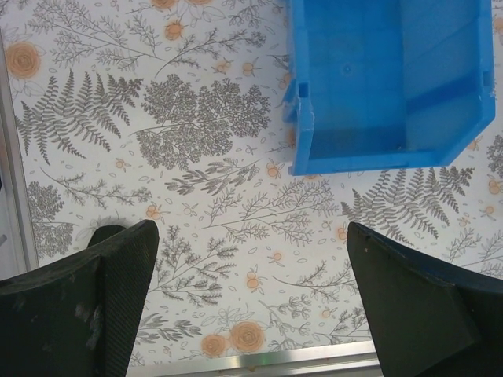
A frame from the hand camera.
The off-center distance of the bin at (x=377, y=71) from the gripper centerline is 0.141 meters to the right.
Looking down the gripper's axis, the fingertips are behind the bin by 0.243 meters.
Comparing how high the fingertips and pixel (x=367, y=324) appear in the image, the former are higher.
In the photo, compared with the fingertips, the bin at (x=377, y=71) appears higher.
